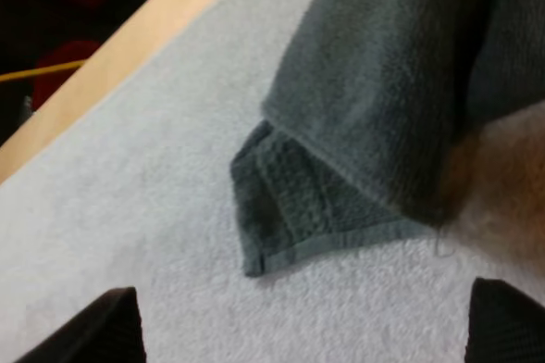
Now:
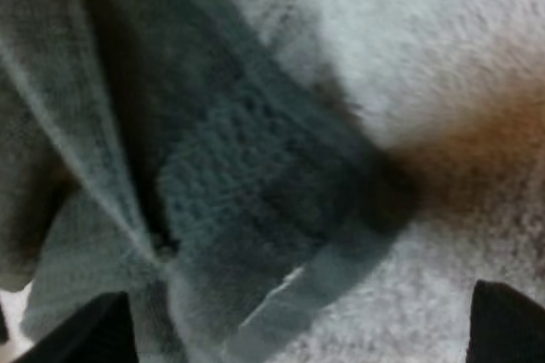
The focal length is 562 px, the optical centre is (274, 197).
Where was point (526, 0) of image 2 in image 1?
out of view
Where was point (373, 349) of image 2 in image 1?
out of view
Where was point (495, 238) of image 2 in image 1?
out of view
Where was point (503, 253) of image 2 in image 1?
out of view
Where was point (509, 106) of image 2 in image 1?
out of view
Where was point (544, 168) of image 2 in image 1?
out of view
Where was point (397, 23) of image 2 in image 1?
out of view
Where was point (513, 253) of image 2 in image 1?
out of view
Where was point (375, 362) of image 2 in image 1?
out of view
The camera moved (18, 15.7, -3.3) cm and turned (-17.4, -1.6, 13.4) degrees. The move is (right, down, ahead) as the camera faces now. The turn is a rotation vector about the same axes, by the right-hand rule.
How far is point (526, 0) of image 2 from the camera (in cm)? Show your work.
Match in image 1: out of view, so can't triangulate
Depth ~ 12.6 cm
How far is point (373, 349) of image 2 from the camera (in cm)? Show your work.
Match in image 1: out of view, so can't triangulate
Depth ~ 18.0 cm
